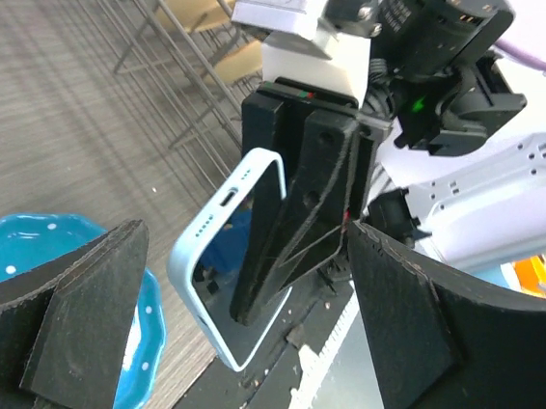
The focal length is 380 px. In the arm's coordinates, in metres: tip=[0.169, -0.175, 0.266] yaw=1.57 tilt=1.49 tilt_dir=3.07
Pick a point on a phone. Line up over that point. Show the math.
Phone: pixel (214, 230)
Going straight down, the gripper lands at: (52, 336)
Error right in the image ≈ -0.010 m (measured parallel to the ground, though from here the point appears right of the landing spot)
Error up in the image ≈ -0.001 m
Image right, in the arm's axes = (cos(yaw), sin(yaw)) = (cos(1.57), sin(1.57)) = (0.001, 1.000)
Image up, in the arm's axes = (-sin(yaw), cos(yaw)) = (-1.000, 0.001)
Move = error right × image right + error up × image up = -0.010 × (0.001, 1.000) + (-0.001) × (-1.000, 0.001) = (0.001, -0.010) m
New position = tip + move = (0.169, -0.175) + (0.001, -0.010) = (0.170, -0.185) m
Length of the move = √(0.001² + (-0.010)²) = 0.010 m
Already lined up (within 0.02 m)? 0.010 < 0.02, so yes
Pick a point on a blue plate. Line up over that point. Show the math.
Blue plate: pixel (17, 244)
Going straight down, the gripper lands at: (52, 336)
Error right in the image ≈ -0.050 m
Error up in the image ≈ 0.066 m
Image right, in the arm's axes = (cos(yaw), sin(yaw)) = (cos(1.57), sin(1.57)) = (0.001, 1.000)
Image up, in the arm's axes = (-sin(yaw), cos(yaw)) = (-1.000, 0.001)
Move = error right × image right + error up × image up = -0.050 × (0.001, 1.000) + 0.066 × (-1.000, 0.001) = (-0.066, -0.050) m
New position = tip + move = (0.169, -0.175) + (-0.066, -0.050) = (0.103, -0.225) m
Length of the move = √((-0.066)² + (-0.050)²) = 0.083 m
Already lined up (within 0.02 m)? 0.083 ≥ 0.02, so no
